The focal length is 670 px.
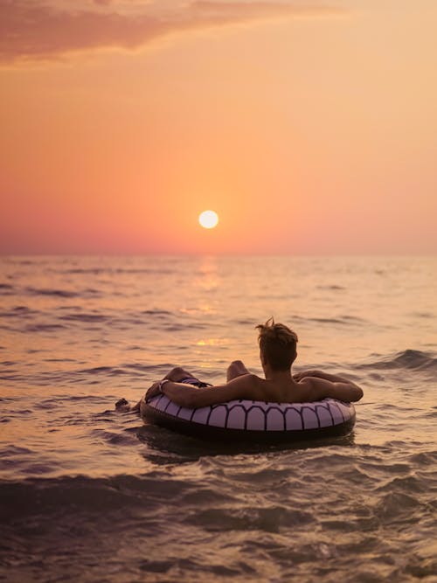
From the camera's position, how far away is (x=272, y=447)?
6602 millimetres

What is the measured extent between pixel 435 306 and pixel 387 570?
86.5 feet

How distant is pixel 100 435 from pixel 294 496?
2.74 metres

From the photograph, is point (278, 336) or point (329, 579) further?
point (278, 336)

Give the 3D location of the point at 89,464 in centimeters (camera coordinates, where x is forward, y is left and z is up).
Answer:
(606, 117, -158)

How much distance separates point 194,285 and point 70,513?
168 feet

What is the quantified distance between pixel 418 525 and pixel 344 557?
2.67 feet

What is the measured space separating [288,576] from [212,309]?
24.9 m

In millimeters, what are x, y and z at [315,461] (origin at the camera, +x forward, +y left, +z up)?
(6141, -891, -1572)

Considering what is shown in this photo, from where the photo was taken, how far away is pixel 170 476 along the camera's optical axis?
5.66m

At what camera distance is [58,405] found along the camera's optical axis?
8891 millimetres

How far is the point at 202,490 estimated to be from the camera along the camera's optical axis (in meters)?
5.31

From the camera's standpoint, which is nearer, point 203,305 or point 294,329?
point 294,329

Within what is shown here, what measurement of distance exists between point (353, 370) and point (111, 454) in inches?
275

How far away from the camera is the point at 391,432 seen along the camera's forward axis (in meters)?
7.59

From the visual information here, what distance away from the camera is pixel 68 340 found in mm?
16359

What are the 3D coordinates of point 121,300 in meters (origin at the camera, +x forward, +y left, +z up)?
(33.31, 4.88, -0.44)

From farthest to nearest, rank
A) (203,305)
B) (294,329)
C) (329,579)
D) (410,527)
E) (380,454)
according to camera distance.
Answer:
(203,305)
(294,329)
(380,454)
(410,527)
(329,579)

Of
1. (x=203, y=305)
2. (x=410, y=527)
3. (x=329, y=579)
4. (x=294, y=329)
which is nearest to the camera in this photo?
(x=329, y=579)

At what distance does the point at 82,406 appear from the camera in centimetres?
883

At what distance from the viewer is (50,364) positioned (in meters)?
12.4

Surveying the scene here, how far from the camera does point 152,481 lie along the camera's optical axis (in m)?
5.55

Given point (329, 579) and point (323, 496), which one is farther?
point (323, 496)
